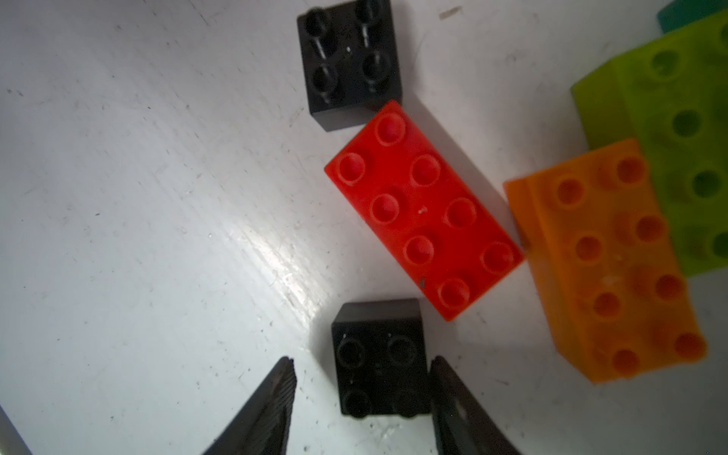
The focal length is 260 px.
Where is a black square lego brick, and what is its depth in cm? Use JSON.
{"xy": [380, 354], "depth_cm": 9.0}
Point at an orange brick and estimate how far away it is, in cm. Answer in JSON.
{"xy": [592, 225], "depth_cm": 7.5}
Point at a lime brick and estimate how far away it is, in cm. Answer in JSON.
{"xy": [656, 95], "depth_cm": 7.1}
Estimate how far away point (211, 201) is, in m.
0.11
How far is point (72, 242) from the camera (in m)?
0.12
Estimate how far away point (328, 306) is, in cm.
10.8
